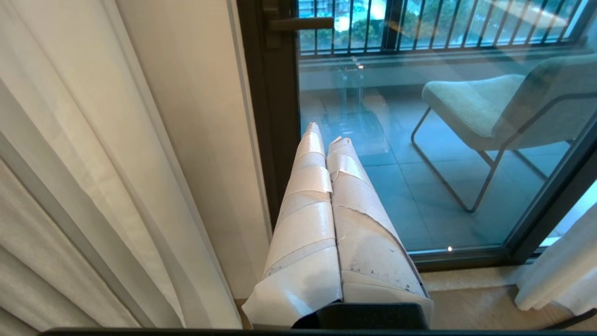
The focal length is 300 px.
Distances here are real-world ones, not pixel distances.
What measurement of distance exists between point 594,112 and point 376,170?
23.48 inches

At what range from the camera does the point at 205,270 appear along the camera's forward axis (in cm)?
74.6

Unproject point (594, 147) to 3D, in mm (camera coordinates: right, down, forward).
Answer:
(865, -84, 876)

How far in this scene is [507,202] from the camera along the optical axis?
107.1cm

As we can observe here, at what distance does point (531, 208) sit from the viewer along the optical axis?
1.087 metres

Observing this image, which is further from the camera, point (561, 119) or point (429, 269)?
point (429, 269)

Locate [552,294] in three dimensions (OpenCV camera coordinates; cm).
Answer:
(89.0, 41.6, 105.4)

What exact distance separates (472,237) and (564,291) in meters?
0.319

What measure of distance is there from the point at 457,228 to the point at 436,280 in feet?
0.731

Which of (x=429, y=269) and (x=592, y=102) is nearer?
(x=592, y=102)

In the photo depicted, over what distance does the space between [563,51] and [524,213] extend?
64.7cm

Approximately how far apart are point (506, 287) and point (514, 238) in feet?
0.649

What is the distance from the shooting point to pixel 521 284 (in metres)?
1.138

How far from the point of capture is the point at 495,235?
3.984 ft

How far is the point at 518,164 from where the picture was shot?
0.945 metres

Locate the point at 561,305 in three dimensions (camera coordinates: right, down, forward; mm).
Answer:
(981, 482, 1121)

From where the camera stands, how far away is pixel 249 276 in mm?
1020

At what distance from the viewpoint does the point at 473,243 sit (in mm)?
1248

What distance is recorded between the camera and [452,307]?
112.5cm

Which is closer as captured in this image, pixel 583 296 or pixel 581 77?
pixel 581 77

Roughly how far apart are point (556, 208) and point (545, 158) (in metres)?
0.234
